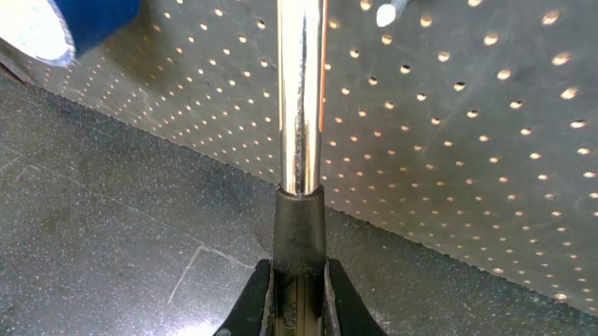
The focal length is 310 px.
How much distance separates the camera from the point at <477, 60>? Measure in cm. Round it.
13
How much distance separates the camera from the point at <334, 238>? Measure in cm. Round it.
29
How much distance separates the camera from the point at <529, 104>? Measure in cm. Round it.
13
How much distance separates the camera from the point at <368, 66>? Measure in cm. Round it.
15
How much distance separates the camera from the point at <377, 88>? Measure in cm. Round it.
16
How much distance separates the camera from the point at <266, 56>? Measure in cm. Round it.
18
